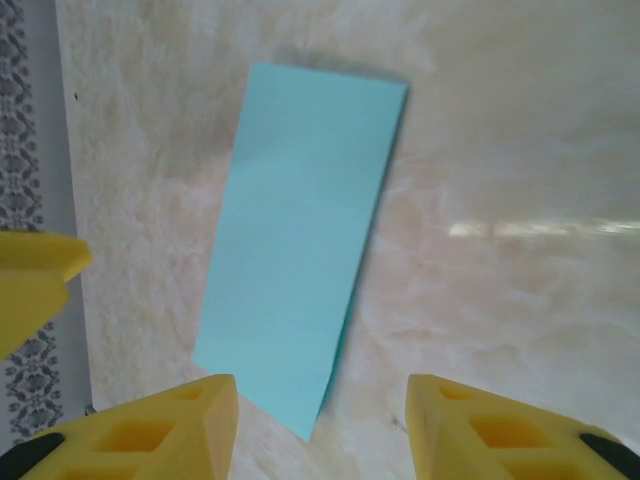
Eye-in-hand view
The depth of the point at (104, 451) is 6.0 cm.
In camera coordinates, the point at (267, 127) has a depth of 23.7 cm.
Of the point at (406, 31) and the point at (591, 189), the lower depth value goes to the point at (591, 189).
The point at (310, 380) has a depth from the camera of 22.6 cm.
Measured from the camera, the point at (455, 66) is 15.5 cm away.
